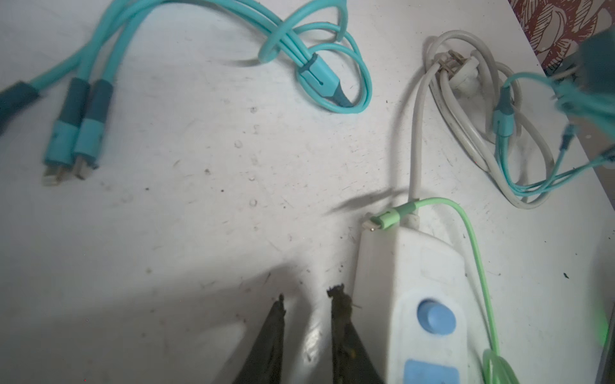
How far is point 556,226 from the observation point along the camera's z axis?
0.244m

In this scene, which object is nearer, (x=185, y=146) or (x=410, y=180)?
(x=185, y=146)

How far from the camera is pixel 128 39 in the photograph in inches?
3.85

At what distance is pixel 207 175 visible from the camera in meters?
0.099

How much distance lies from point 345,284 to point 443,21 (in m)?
0.297

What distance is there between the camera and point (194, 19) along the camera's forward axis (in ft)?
0.374

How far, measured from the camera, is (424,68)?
0.669 feet

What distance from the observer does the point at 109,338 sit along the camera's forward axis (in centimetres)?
7.4

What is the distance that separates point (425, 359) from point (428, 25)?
28.0cm

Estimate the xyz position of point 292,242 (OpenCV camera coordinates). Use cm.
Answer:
(-0.7, 2.6, 10.9)

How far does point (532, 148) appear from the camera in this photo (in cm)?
26.9

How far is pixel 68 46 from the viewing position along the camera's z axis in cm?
8.8

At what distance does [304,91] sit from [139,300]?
0.125 m

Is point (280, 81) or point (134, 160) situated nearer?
point (134, 160)

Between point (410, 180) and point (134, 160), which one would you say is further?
point (410, 180)

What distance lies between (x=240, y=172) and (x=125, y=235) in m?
0.050

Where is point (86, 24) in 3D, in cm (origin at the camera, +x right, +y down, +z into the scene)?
(-9.5, -6.5, 9.3)
